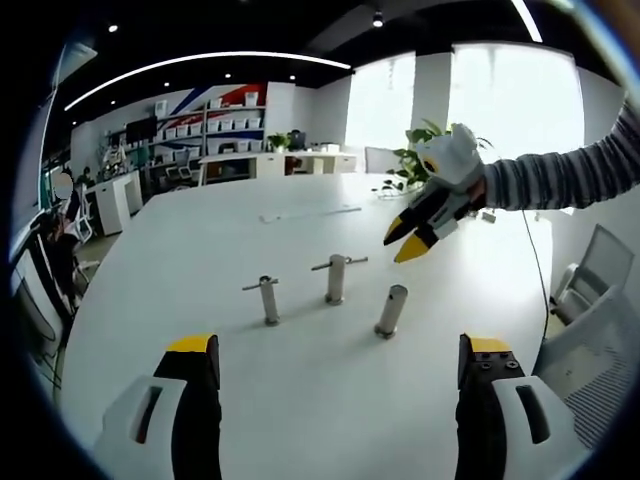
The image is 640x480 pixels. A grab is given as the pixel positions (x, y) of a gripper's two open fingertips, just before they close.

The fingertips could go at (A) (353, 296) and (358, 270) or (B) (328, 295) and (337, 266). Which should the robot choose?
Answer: B

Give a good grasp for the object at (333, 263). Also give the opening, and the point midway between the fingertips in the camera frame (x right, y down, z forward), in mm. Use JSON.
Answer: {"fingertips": [[312, 271], [356, 290]], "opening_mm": 63, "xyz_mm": [0, 44, 257]}

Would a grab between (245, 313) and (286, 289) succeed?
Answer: Yes

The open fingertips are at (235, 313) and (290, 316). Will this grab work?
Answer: No

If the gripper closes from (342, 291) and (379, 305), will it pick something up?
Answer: No

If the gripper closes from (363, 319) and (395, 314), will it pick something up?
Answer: No

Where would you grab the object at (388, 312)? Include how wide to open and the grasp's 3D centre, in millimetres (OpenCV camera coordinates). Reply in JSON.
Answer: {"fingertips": [[374, 306], [409, 317]], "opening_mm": 40, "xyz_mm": [62, 72, 213]}

